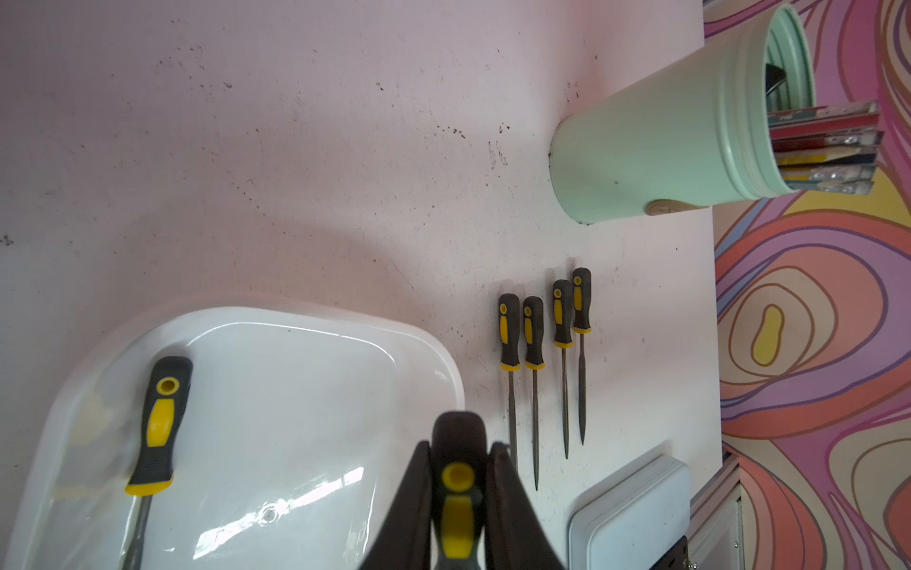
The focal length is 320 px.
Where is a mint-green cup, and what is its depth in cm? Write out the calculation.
Pixel: (675, 141)
Edge pixels: (658, 71), (728, 201)
Span in the image = sqrt((728 - 658)^2 + (201 - 71)^2) = 148 px
Physical span ≈ 10.2 cm
Depth = focal length * physical span / span in the image = 320 * 10.2 / 148 = 22.1 cm
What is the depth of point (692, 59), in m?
0.217
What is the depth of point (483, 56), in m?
0.271
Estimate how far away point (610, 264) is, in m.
0.363
